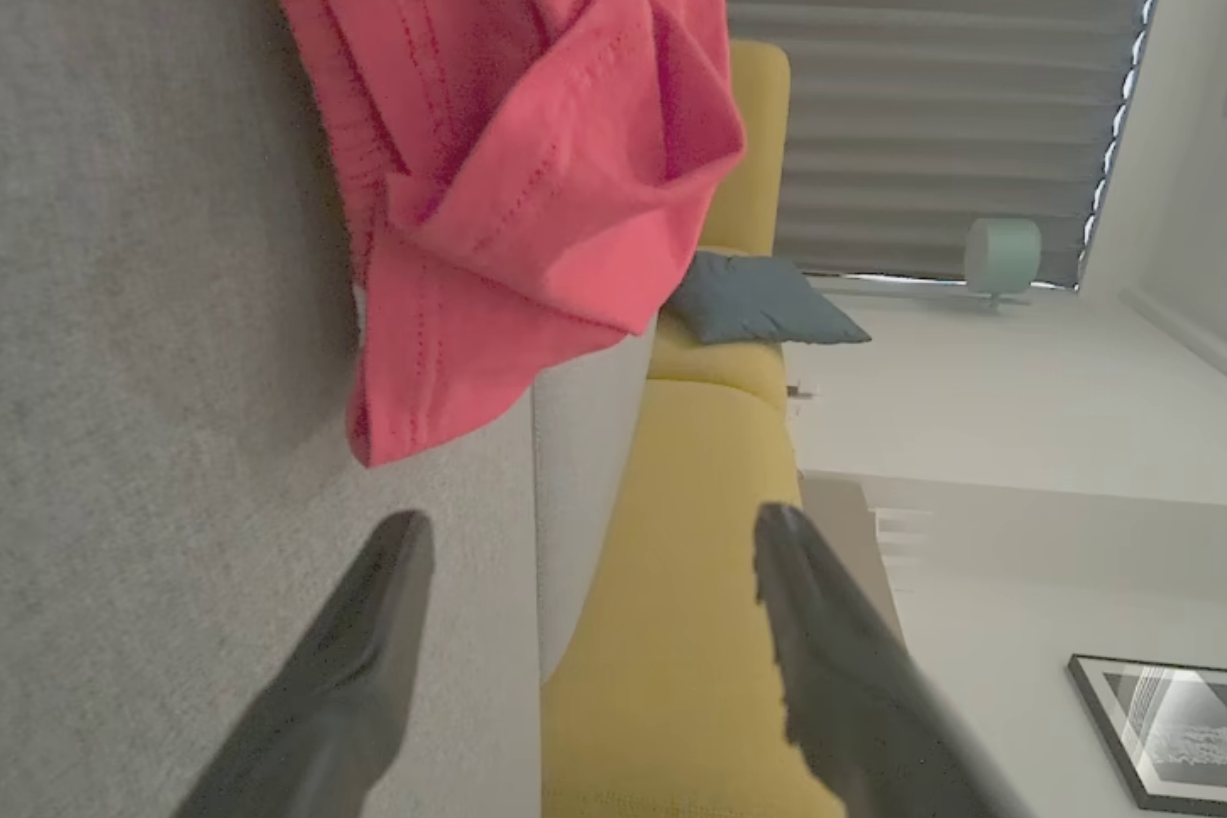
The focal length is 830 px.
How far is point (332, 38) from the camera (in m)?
0.155
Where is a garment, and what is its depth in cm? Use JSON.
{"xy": [523, 122], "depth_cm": 15.3}
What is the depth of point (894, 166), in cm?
354.3
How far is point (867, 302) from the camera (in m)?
3.458
